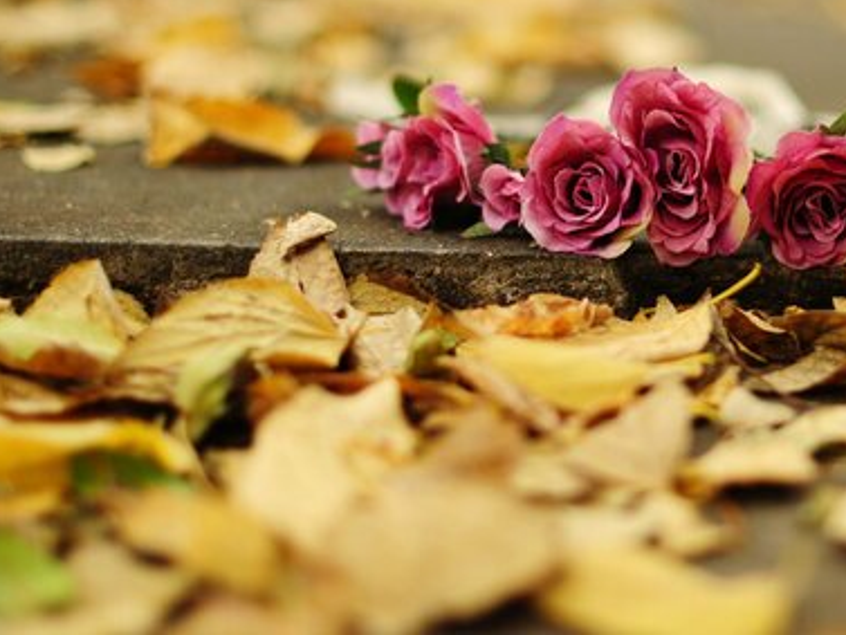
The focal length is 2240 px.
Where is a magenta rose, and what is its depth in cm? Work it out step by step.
Position in the image: (687, 162)
Edge pixels: (658, 70), (716, 254)
Apparent size = √((716 - 658)² + (254 - 70)²) = 193 px
True size ≈ 4.9 cm
Depth = focal length · true size / apparent size = 2240 · 4.9 / 193 = 56.9 cm
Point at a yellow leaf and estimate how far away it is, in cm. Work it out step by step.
Position in the image: (562, 371)
Edge pixels: (458, 348), (638, 389)
Apparent size = √((638 - 458)² + (389 - 348)²) = 185 px
True size ≈ 4.4 cm
Depth = focal length · true size / apparent size = 2240 · 4.4 / 185 = 53.3 cm
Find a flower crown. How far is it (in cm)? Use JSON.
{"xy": [737, 189], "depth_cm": 56.3}
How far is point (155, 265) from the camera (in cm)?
59.5
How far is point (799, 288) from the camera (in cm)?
60.0
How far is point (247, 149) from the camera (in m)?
0.684
